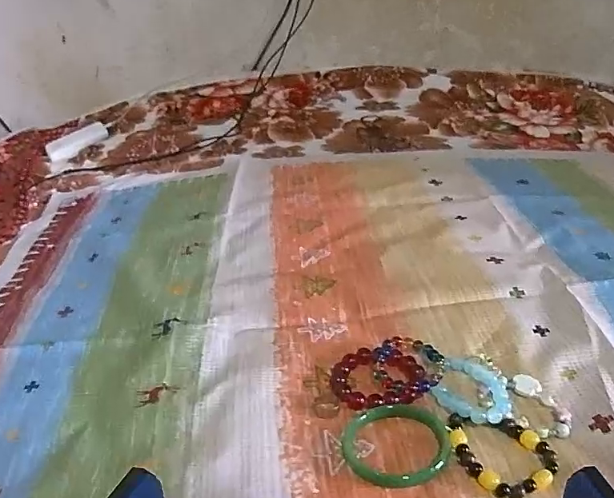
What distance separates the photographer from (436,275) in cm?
48.5

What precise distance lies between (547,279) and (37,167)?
958 millimetres

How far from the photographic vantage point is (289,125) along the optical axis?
945mm

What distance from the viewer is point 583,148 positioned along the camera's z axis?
33.70 inches

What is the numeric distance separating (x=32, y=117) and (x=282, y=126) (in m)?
0.694

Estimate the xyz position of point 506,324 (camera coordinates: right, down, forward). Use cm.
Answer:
(17.6, 6.4, 40.6)

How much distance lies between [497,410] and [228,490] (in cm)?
19.4

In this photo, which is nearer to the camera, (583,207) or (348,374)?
(348,374)

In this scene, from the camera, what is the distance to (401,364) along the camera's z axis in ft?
1.236

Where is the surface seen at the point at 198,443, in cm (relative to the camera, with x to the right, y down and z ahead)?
(-7.8, 13.2, 31.9)

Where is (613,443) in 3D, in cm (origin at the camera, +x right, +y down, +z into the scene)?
(21.4, 12.9, 27.5)

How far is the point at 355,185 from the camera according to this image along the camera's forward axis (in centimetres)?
69.7

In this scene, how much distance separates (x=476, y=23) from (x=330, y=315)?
90.7 centimetres

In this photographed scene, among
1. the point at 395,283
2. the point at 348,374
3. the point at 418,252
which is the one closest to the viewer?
the point at 348,374

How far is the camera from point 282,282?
50.0 cm

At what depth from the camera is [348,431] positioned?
320 mm

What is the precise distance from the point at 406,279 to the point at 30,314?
1.359ft

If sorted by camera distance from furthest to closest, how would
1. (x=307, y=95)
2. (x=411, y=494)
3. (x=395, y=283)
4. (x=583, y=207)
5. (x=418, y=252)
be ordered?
(x=307, y=95)
(x=583, y=207)
(x=418, y=252)
(x=395, y=283)
(x=411, y=494)

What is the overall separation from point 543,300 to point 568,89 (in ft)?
2.655

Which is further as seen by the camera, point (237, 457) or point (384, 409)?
point (384, 409)

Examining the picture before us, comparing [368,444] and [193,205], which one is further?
[193,205]

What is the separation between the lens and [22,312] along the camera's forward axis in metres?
0.496

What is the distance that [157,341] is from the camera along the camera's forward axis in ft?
1.393
